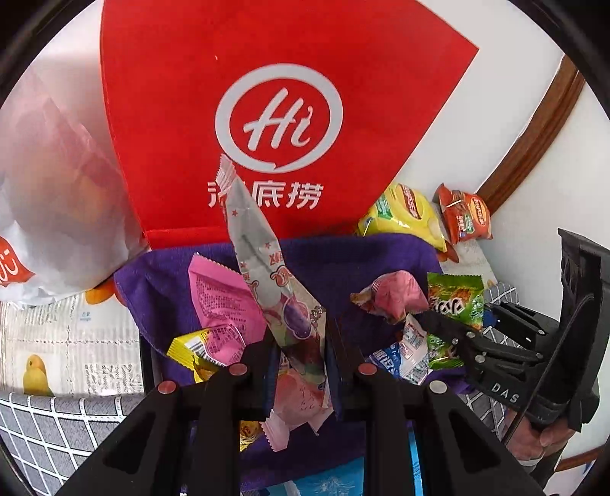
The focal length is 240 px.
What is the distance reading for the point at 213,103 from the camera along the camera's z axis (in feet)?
0.342

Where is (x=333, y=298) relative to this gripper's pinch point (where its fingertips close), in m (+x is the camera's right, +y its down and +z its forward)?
(0.034, 0.000, 0.112)

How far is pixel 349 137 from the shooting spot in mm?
149

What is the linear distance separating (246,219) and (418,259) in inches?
10.28

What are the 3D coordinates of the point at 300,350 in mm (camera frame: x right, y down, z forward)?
(0, 39, 102)

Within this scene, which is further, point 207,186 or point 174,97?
point 207,186

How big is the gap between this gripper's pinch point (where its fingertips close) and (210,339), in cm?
6.4

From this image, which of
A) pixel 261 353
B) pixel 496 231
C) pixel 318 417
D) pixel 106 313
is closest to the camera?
pixel 261 353

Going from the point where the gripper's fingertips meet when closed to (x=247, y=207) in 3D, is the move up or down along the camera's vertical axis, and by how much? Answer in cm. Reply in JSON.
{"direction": "up", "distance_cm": 5.7}

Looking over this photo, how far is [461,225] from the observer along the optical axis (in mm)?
375

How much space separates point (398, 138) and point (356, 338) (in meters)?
0.190

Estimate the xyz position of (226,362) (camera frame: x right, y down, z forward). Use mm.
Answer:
(-49, 65, 141)

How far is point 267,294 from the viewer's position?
9.3cm

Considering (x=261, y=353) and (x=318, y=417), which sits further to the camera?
(x=318, y=417)

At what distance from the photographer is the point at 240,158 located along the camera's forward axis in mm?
147

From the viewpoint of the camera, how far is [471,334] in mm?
125

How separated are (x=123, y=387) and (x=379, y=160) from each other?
29.7 centimetres

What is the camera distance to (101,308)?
0.172m

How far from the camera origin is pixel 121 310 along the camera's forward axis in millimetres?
180

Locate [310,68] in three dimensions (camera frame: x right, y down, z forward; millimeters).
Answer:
(6, -111, 98)

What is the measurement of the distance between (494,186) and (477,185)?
2.01 inches

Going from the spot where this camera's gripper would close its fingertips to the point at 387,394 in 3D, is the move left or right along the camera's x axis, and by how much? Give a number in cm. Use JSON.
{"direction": "right", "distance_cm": 2.8}

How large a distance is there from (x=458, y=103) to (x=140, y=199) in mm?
428

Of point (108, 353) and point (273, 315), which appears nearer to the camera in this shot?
point (273, 315)

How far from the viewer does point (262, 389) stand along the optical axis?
7.2 cm

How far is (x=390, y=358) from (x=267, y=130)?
213mm

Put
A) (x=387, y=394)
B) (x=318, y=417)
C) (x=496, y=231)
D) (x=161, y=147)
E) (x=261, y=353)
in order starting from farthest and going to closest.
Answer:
1. (x=496, y=231)
2. (x=318, y=417)
3. (x=161, y=147)
4. (x=261, y=353)
5. (x=387, y=394)
